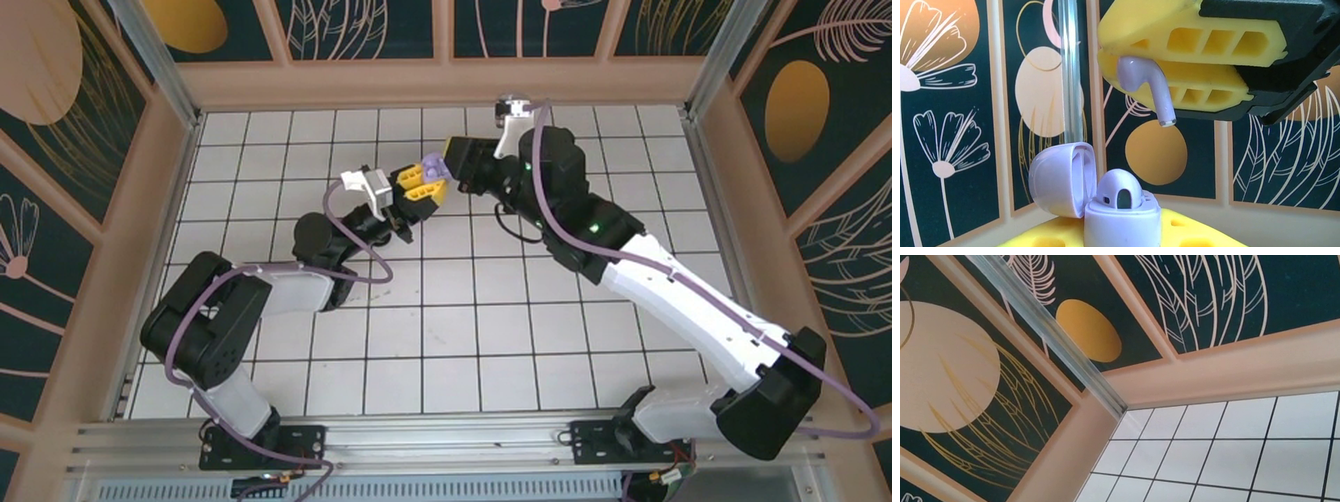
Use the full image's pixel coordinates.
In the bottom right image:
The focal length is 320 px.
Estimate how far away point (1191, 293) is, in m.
0.544
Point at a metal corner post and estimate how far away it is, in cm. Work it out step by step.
Position in the image: (1044, 330)
Opposite edges: (1028, 325), (1046, 310)
Span in pixels = √((1046 − 1028)² + (325 − 310)²) = 23 px
Actual span ≈ 5.5 cm
Depth = focal length × actual span ÷ span in pixels = 320 × 5.5 ÷ 23 = 76.5 cm
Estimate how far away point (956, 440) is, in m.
0.639
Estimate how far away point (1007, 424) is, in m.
0.713
